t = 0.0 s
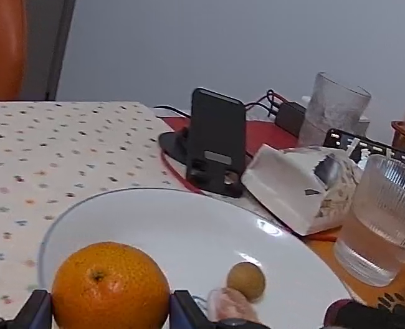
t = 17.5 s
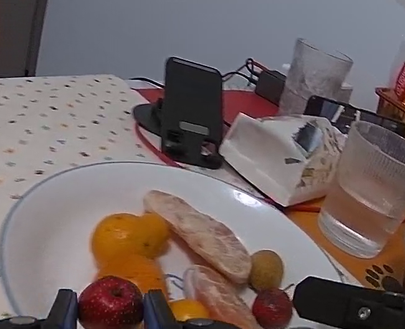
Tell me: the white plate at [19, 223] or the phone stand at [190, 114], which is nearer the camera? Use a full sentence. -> Between the white plate at [19, 223] and the phone stand at [190, 114], the lens is nearest to the white plate.
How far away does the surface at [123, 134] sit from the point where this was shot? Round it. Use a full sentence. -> From the viewpoint of this photo, the surface at [123, 134] is 18 inches away.
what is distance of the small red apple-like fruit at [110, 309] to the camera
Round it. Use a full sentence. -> The depth of the small red apple-like fruit at [110, 309] is 5 inches.
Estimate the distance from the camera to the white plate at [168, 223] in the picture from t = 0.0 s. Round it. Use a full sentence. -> The white plate at [168, 223] in the picture from t = 0.0 s lies at roughly 13 inches from the camera.
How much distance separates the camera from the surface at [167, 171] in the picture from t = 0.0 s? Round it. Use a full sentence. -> Looking through the camera, the surface at [167, 171] in the picture from t = 0.0 s is about 18 inches away.
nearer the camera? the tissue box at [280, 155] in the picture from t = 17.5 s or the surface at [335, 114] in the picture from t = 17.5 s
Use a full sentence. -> Of the tissue box at [280, 155] in the picture from t = 17.5 s and the surface at [335, 114] in the picture from t = 17.5 s, the shallower in depth is the tissue box at [280, 155] in the picture from t = 17.5 s.
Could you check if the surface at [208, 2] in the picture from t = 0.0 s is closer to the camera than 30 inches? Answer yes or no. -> no
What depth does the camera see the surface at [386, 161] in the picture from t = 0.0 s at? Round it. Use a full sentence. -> The camera's distance to the surface at [386, 161] in the picture from t = 0.0 s comes out to 17 inches.
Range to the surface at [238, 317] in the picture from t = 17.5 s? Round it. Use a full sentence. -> The depth of the surface at [238, 317] in the picture from t = 17.5 s is 10 inches.
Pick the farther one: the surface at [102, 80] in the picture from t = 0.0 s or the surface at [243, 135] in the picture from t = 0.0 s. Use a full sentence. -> Of the surface at [102, 80] in the picture from t = 0.0 s and the surface at [243, 135] in the picture from t = 0.0 s, the one with the larger depth is the surface at [102, 80] in the picture from t = 0.0 s.
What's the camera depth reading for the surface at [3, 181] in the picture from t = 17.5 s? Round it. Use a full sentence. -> Along the camera's viewing axis, the surface at [3, 181] in the picture from t = 17.5 s is 13 inches out.
